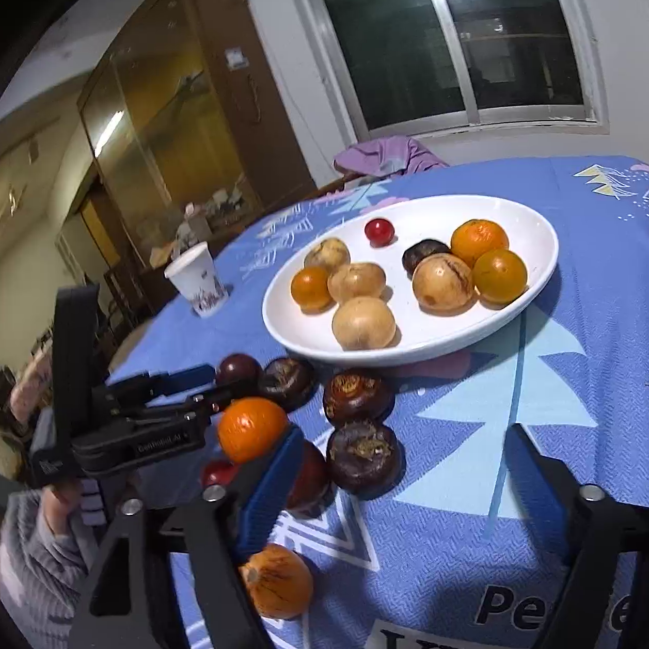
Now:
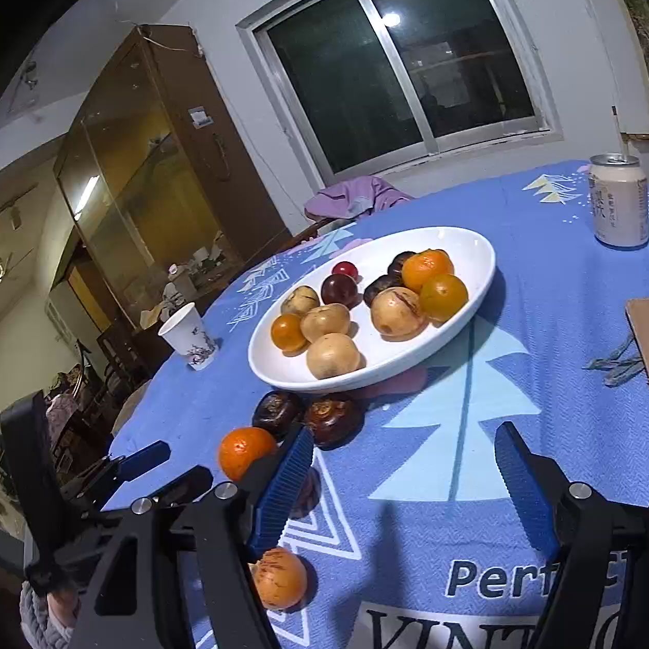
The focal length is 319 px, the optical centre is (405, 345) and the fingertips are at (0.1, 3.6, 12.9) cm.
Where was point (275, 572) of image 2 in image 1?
[278, 583]
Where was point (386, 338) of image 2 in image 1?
[427, 310]
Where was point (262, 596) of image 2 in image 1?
[259, 607]
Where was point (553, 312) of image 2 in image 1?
[612, 314]
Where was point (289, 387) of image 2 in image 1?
[306, 353]
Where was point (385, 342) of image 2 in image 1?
[424, 315]
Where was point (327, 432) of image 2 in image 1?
[351, 415]
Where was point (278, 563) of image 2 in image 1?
[282, 572]
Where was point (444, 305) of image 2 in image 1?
[501, 284]
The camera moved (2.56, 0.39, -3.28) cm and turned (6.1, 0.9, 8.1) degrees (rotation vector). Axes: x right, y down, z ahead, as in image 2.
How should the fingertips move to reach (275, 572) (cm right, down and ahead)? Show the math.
In image 1: (278, 583)
Lens distortion: too large to triangulate
Depth by eye ≈ 11.9 cm
Right of the camera ≈ -6.4 cm
Down from the camera ≈ 11.3 cm
From the fingertips = (right, down, depth) - fingertips = (-6.4, 11.3, 11.9) - (0.1, 3.6, 12.9) = (-6.5, 7.7, -1.0) cm
Between the fingers? no
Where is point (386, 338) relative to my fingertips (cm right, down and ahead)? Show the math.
In image 1: (427, 310)
Lens distortion: small
Without the rotation = (427, 310) rotated by (-6.1, -0.9, -8.1) degrees = (419, 342)
Disparity in x = 419 - 386 = 33 px
Pixels from centre = 419 - 405 = 14 px
Depth = (focal length · move right - pixels from centre · move ahead) / disparity = (319 · 2.56 - 14 · (-3.28)) / 33 = (816.64 - (-45.92)) / 33 = 862.56 / 33 = 26.1 cm
Right of the camera = (x - centre x) · depth / focal length = (386 - 405) · 26.1 / 319 = -1.6 cm
Down from the camera = (y - centre y) · depth / focal length = (338 - 345) · 26.1 / 319 = -0.6 cm
From the fingertips = (right, down, depth) - fingertips = (-1.6, -0.6, 26.1) - (0.1, 3.6, 12.9) = (-1.7, -4.2, 13.2) cm
Between the fingers? no
